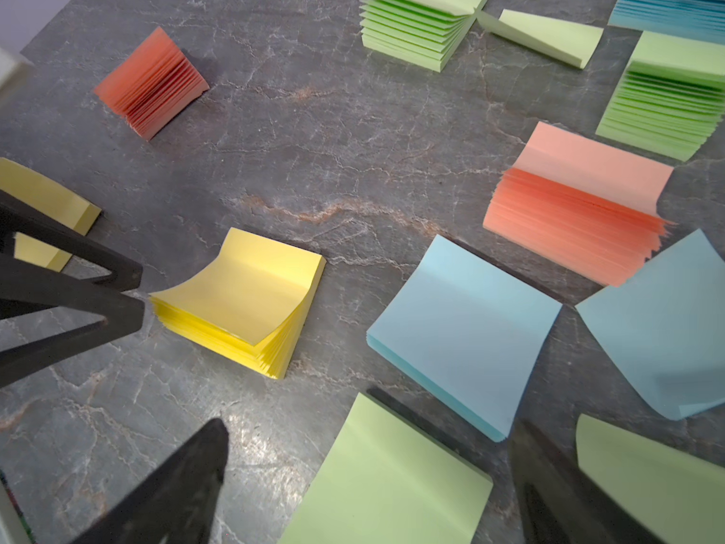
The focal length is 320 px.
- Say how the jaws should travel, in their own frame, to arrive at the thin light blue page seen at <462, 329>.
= 5.1 cm right, 2.1 cm down, 7.5 cm forward
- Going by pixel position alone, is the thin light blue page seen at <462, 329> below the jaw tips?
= No
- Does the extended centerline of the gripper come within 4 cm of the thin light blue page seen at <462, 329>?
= No
